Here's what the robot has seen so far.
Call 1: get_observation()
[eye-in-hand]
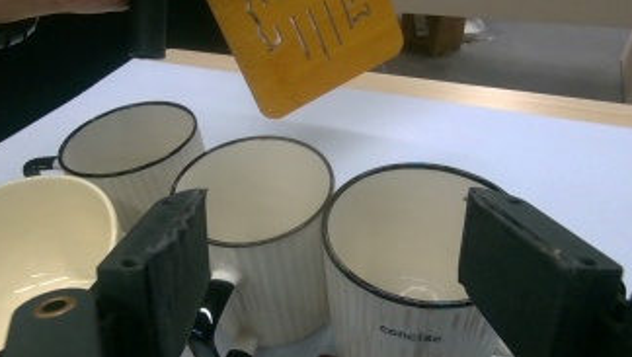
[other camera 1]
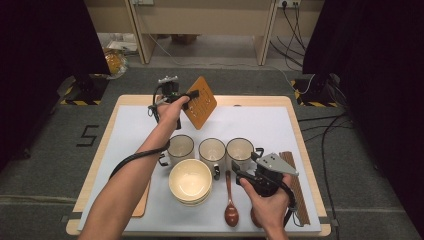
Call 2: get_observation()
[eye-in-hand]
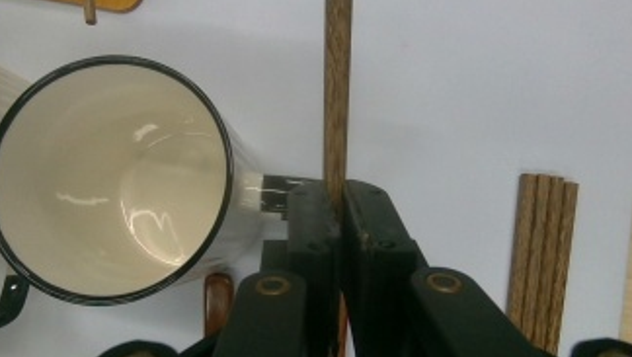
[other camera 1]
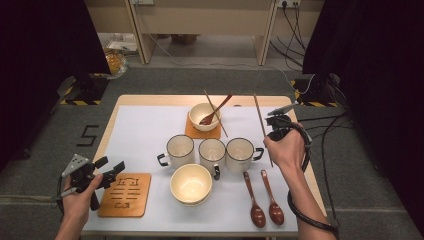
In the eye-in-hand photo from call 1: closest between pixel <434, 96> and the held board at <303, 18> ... The held board at <303, 18>.
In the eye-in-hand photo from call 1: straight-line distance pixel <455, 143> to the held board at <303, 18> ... 7.1 inches.
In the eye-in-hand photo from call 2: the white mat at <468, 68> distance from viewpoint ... 9.6 inches.
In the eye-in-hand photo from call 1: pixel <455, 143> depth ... 15.6 inches.
